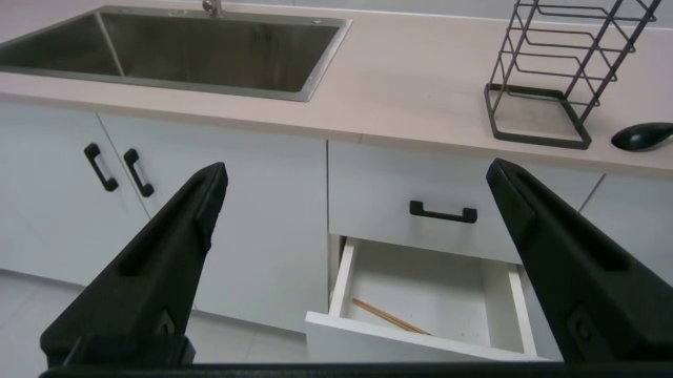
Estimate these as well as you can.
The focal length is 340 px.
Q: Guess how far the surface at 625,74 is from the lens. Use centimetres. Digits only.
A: 63.4
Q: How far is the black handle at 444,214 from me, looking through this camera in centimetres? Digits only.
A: 52.5
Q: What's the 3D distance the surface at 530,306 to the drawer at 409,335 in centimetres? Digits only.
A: 31.9
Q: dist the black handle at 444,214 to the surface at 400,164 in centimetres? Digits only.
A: 10.7
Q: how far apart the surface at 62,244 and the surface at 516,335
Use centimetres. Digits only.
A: 103.7
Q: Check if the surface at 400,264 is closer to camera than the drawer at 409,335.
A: no
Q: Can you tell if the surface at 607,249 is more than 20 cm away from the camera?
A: no
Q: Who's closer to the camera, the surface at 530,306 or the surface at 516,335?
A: surface at 516,335
